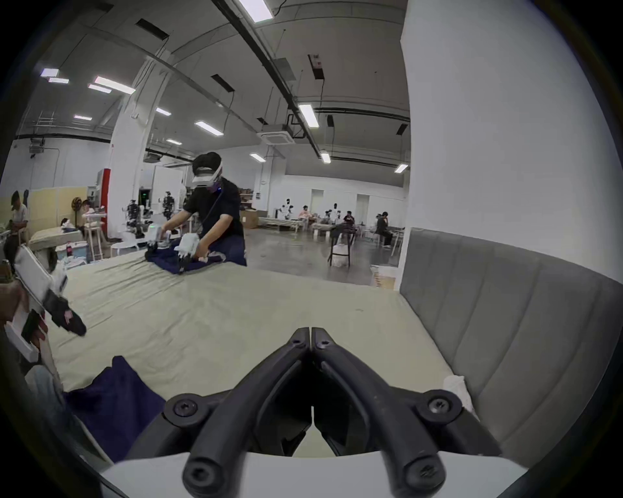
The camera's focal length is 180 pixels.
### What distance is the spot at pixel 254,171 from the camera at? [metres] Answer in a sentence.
The camera sees the spot at pixel 254,171 at a depth of 8.845 metres.

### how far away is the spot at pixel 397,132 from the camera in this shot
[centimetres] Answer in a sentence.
The camera is separated from the spot at pixel 397,132 by 679.4 centimetres.

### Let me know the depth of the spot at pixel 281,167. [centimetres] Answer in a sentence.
The camera sees the spot at pixel 281,167 at a depth of 850.8 centimetres.

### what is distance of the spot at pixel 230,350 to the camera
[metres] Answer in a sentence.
From the viewpoint of this photo, the spot at pixel 230,350 is 0.412 metres away.

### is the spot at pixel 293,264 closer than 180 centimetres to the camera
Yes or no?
no

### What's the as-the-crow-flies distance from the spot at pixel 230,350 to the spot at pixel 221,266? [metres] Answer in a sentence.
A straight line from the spot at pixel 230,350 to the spot at pixel 221,266 would be 0.749 metres long.

